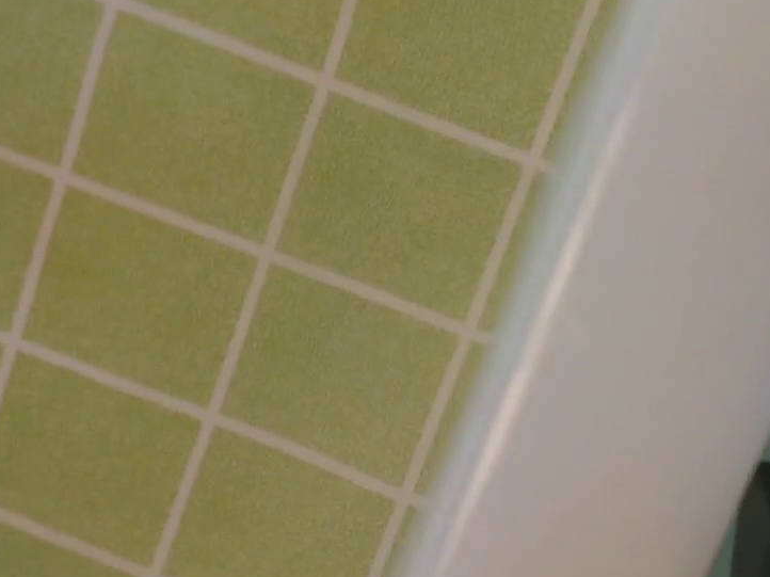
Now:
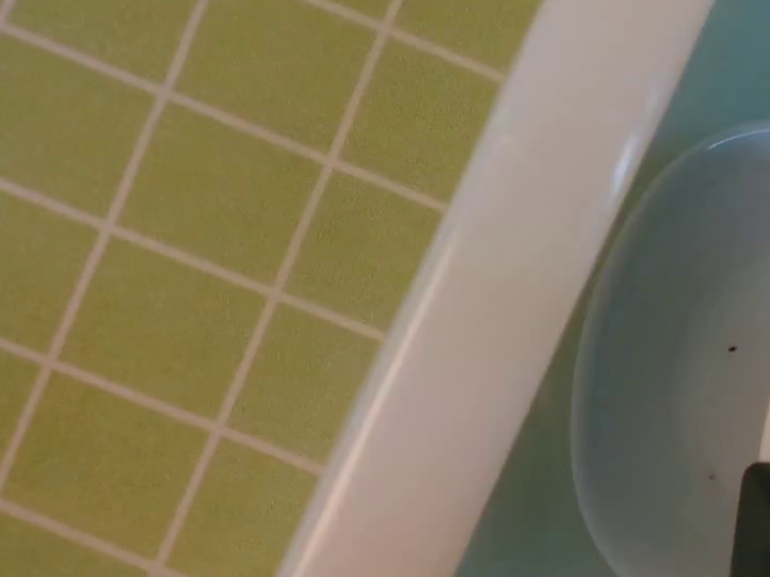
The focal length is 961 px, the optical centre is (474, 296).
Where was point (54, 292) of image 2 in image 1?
[9, 258]
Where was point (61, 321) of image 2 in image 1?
[20, 292]
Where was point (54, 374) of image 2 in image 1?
[20, 356]
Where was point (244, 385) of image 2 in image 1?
[238, 365]
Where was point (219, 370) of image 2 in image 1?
[207, 348]
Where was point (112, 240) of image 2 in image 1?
[69, 193]
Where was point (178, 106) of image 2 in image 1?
[132, 16]
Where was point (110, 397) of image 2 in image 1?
[84, 381]
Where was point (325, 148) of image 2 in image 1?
[318, 64]
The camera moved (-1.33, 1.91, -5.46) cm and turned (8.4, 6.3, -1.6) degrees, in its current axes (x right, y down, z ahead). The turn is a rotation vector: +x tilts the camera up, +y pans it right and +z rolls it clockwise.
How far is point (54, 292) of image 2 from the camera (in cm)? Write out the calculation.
Match in image 1: (9, 258)
Lens distortion: small
Without the rotation = (9, 258) rotated by (-8.4, -6.3, 1.6) degrees = (-132, 386)
Disparity in x = -132 − 54 = -186 px
Pixels from centre = -132 − 474 = -606 px
Depth = (focal length × move right − pixels from centre × move ahead) / disparity = (961 × (-1.33) − (-606) × (-5.46)) / (-186) = (-1278.13 − 3308.76) / (-186) = -4586.89 / (-186) = 24.7 cm
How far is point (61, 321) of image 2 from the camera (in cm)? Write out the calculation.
Match in image 1: (20, 292)
Lens distortion: small
Without the rotation = (20, 292) rotated by (-8.4, -6.3, 1.6) degrees = (-124, 423)
Disparity in x = -124 − 61 = -185 px
Pixels from centre = -124 − 474 = -598 px
Depth = (focal length × move right − pixels from centre × move ahead) / disparity = (961 × (-1.33) − (-598) × (-5.46)) / (-185) = (-1278.13 − 3265.08) / (-185) = -4543.21 / (-185) = 24.6 cm
